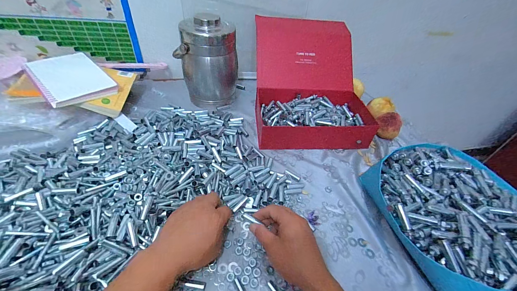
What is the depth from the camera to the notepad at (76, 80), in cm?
58.2
